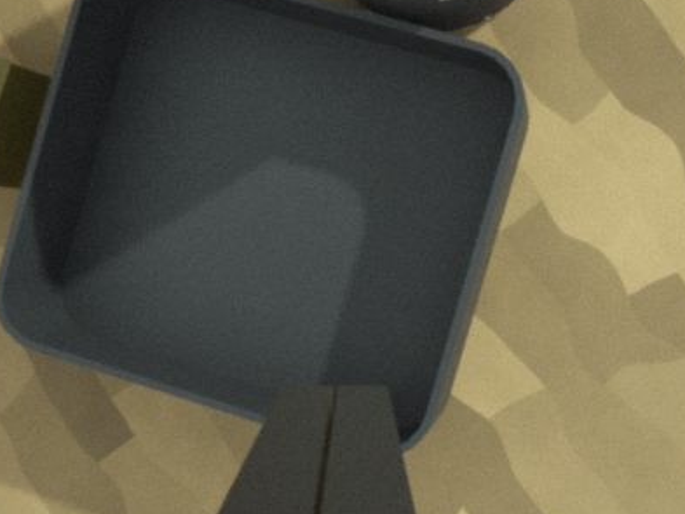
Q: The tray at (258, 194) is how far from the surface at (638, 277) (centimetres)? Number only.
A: 12.8
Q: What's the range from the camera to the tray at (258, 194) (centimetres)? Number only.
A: 37.0
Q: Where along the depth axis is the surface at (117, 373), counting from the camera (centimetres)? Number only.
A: 33.8
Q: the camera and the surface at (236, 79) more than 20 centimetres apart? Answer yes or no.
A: yes
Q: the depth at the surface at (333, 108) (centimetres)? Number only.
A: 36.5
